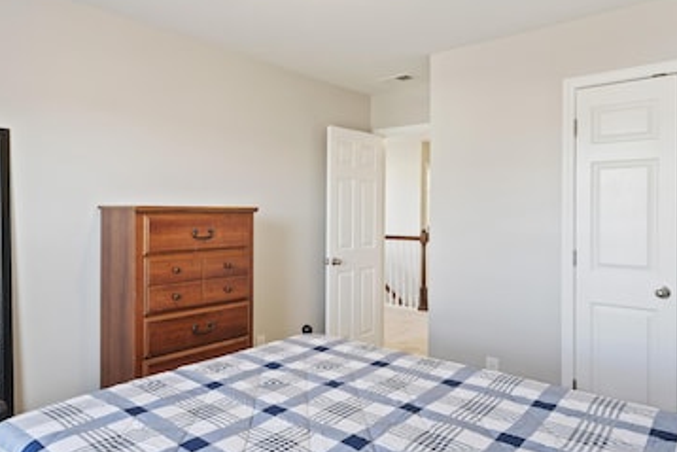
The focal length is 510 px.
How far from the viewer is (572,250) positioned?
318cm

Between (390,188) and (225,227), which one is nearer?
(225,227)

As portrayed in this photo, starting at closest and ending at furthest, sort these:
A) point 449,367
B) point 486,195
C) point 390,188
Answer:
point 449,367, point 486,195, point 390,188

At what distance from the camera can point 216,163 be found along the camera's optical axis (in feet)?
11.3

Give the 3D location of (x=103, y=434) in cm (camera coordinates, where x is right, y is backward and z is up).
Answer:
(-66, -134, -58)

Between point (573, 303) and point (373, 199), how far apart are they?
1.93 m

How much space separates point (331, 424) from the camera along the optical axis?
1510 mm

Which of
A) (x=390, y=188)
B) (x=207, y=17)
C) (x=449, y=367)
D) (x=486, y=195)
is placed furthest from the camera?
(x=390, y=188)

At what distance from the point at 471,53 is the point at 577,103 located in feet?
2.51

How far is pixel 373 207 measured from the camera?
462 cm

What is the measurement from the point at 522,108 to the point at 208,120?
2.03 meters

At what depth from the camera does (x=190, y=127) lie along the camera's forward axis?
327 centimetres

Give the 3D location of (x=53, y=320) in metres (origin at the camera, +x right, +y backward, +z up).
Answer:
(-1.51, -2.53, -0.50)

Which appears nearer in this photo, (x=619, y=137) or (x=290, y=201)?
(x=619, y=137)

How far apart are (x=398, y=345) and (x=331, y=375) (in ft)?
11.0

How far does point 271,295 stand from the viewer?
3907 millimetres

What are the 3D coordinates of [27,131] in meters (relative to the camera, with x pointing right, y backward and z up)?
(-1.59, -2.42, 0.48)

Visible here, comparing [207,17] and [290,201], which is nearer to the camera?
[207,17]

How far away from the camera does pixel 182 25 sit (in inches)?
118

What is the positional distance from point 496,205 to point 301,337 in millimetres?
1671

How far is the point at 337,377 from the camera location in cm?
193

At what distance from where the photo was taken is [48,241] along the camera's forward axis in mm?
2504

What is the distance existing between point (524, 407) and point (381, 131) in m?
3.49
